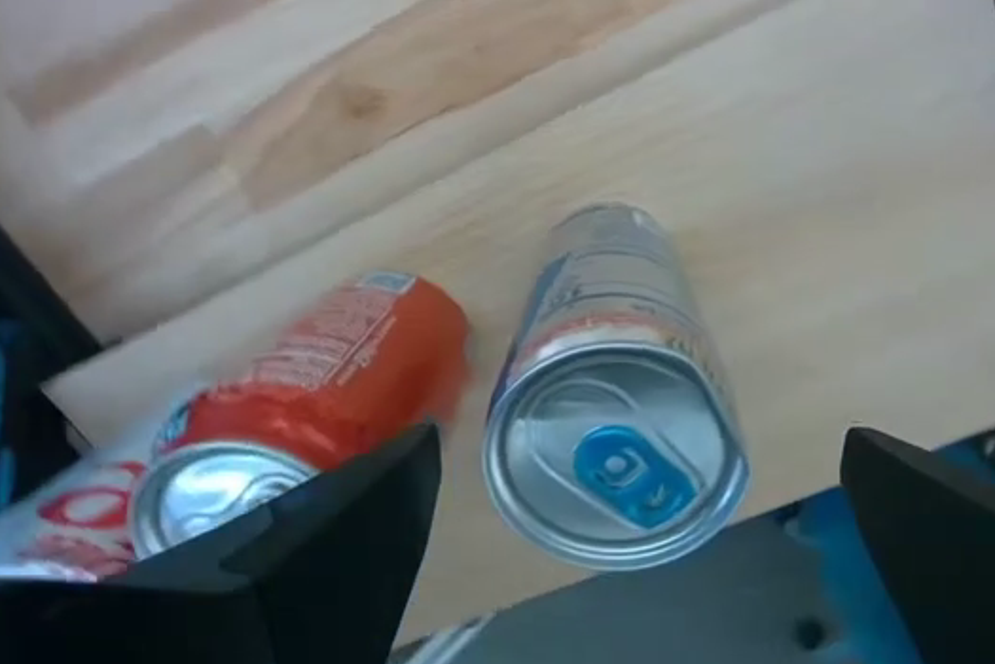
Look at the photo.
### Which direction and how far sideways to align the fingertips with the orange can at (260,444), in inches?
left by 3.2 inches

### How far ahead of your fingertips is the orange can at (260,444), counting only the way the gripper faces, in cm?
1.9 centimetres

